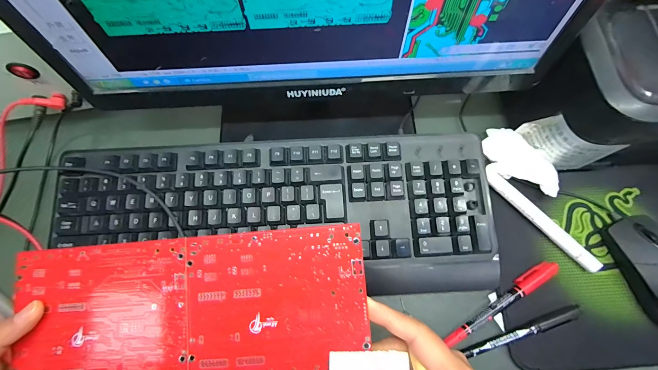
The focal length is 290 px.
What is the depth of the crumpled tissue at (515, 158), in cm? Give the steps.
Opposite edges: (481, 141), (558, 177)
Real span across the view ≈ 9.2 cm
Span in the image = sqrt((558 - 481)^2 + (177 - 141)^2) = 85 px
Distance = focal length * real span / span in the image = 290 * 9.2 / 85 = 31.4 cm
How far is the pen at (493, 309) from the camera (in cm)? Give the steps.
Opposite edges: (445, 342), (555, 263)
Real span across the view ≈ 13.2 cm
Span in the image = sqrt((555 - 445)^2 + (342 - 263)^2) = 135 px
Distance = focal length * real span / span in the image = 290 * 13.2 / 135 = 28.4 cm
